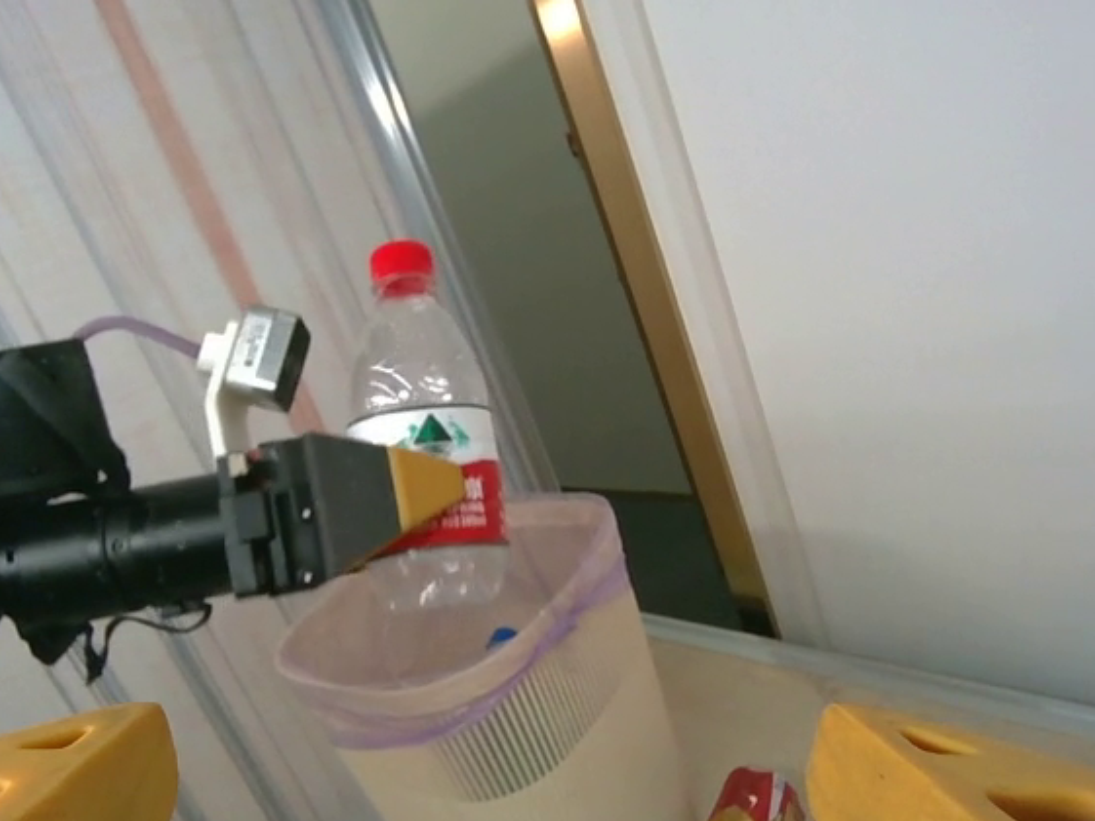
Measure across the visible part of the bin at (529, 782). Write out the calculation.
Physical span: about 24.5 cm
Edge pixels: (357, 781), (661, 695)
Span in the image = sqrt((661 - 357)^2 + (781 - 695)^2) = 316 px
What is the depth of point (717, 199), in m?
0.734
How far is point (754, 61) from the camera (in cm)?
64.4
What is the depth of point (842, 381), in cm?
72.5
